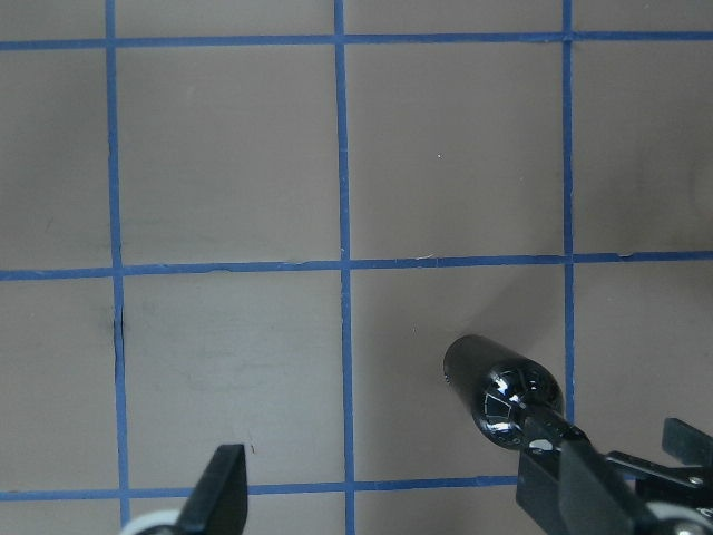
the surface at (295,222) camera depth = 549 millimeters
the surface at (37,203) depth estimate = 541 millimeters
estimated depth of the surface at (397,369) = 554 millimeters
Euclidean distance the surface at (295,222) to the surface at (535,387) = 291 millimeters
